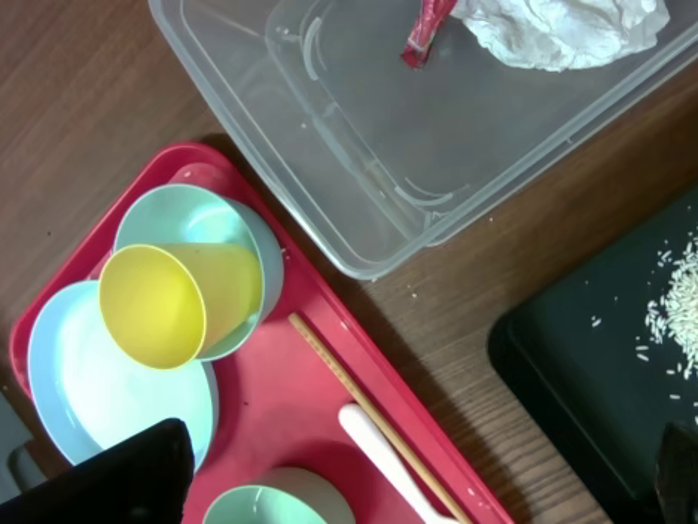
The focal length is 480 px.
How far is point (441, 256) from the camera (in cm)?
32.6
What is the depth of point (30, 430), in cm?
45.3
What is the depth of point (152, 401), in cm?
40.4
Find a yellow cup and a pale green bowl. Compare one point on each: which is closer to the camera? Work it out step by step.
Yellow cup: pixel (180, 289), depth ≈ 30.5 cm
Pale green bowl: pixel (180, 215), depth ≈ 34.4 cm
Comparison: 30.5 < 34.4
Answer: yellow cup
